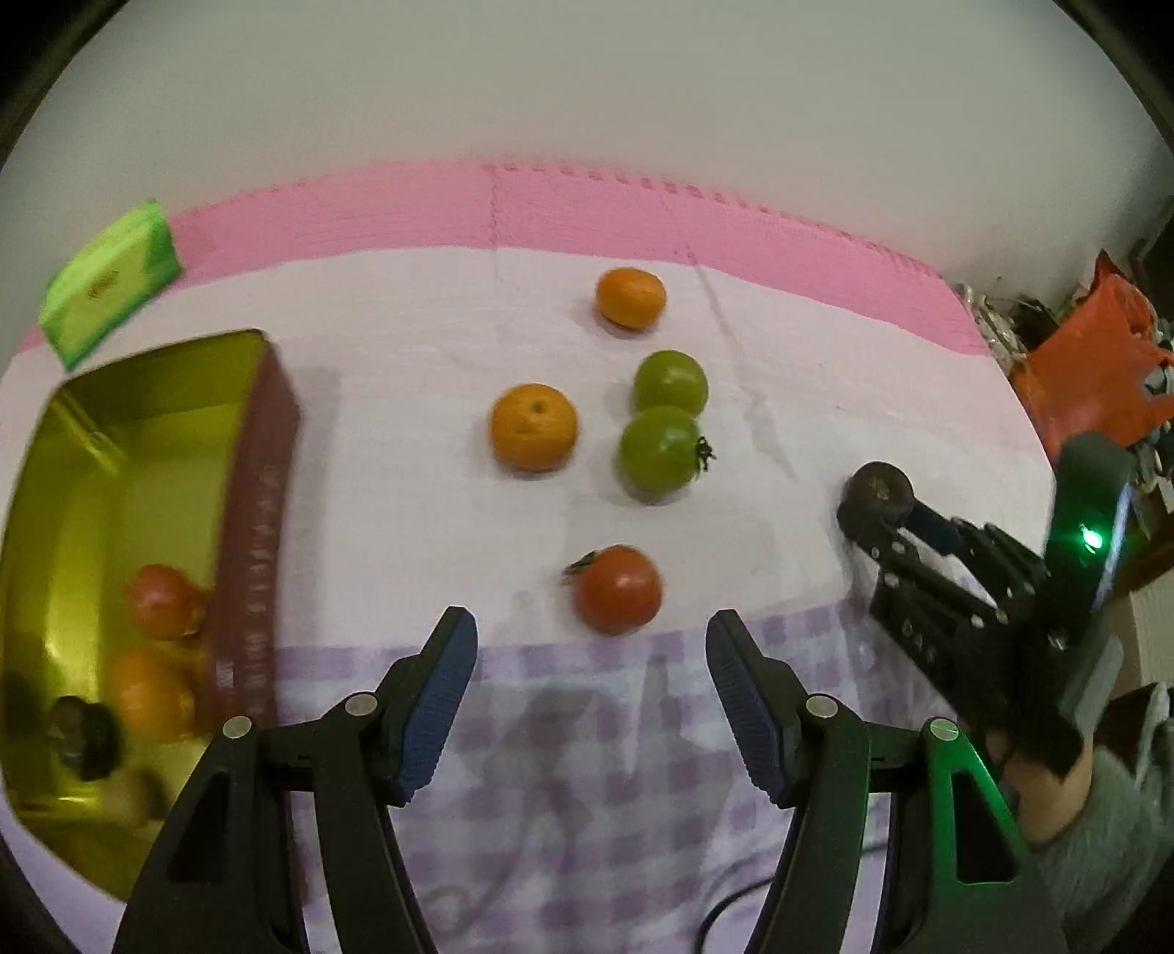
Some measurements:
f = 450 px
How wide do my fingers need to spread to hold the red tomato? Tell me briefly.
About 0.033 m, judging by the image.
Depth estimate for the red tomato, please. Tell me briefly.
Close to 0.151 m.
I want to know how far the toffee tin is from the camera. Tell me briefly.
Around 0.129 m.
